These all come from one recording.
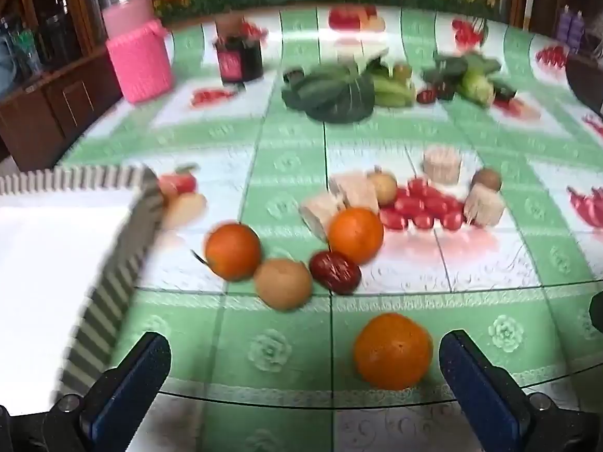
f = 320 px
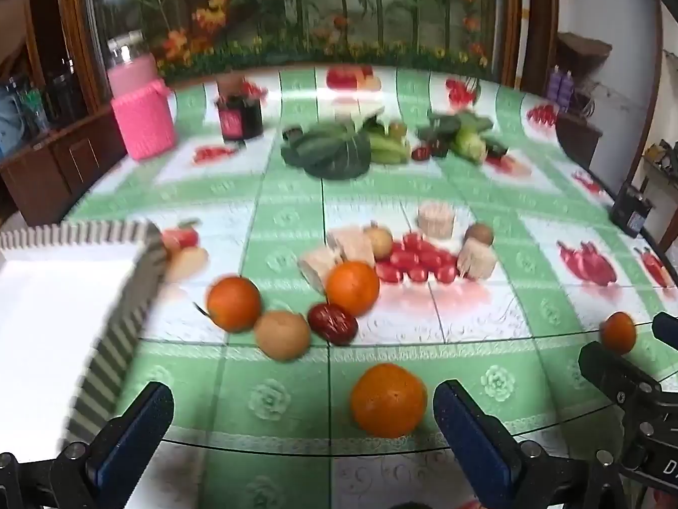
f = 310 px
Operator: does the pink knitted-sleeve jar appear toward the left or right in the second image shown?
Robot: left
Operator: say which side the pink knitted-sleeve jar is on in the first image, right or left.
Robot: left
